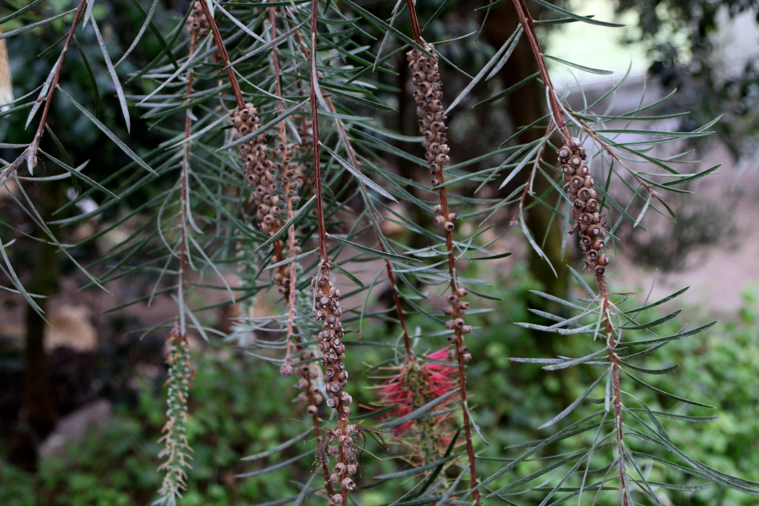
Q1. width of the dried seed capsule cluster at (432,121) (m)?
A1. 0.014 m

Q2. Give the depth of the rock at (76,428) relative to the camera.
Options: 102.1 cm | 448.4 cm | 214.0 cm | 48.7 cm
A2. 214.0 cm

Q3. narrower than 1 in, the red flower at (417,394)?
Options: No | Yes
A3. No

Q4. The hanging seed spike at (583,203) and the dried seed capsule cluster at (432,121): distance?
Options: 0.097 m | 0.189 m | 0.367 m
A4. 0.097 m

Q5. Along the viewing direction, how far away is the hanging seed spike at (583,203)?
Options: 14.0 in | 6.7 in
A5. 14.0 in

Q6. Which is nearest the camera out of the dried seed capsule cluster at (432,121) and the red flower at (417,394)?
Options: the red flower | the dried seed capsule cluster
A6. the dried seed capsule cluster

